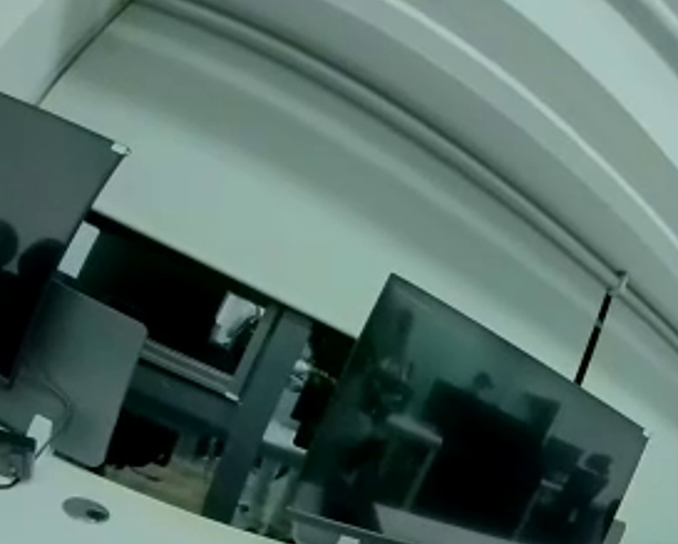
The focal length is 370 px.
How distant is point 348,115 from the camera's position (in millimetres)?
1040

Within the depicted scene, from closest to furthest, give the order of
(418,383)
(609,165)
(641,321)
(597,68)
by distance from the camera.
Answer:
(418,383)
(597,68)
(609,165)
(641,321)

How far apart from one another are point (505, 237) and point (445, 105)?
1.268 feet

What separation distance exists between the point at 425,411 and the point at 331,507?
0.609 feet

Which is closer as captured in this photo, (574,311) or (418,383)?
(418,383)

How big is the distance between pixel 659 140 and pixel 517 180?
41.3cm

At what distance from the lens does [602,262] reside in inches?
41.02

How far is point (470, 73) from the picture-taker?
0.880 m

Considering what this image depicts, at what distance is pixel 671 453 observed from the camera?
95.6 cm

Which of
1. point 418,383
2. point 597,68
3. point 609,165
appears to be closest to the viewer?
point 418,383

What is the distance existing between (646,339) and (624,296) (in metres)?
0.211

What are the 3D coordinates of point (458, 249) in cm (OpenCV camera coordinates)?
(30.9, -7.0, 100.0)

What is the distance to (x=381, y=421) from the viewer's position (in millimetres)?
468

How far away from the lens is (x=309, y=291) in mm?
923

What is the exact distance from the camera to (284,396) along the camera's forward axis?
2.929ft

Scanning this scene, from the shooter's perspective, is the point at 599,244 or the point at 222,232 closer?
the point at 222,232

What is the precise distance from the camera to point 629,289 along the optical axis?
104.2cm

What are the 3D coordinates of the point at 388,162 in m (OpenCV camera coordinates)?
(0.119, -0.286, 1.025)

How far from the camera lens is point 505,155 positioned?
97.7 centimetres

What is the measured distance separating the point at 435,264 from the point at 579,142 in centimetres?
53.2

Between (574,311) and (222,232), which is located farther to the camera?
(574,311)

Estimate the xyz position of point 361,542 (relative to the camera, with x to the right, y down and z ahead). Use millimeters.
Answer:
(11, 449, 534)

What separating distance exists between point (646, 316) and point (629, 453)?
2.568ft
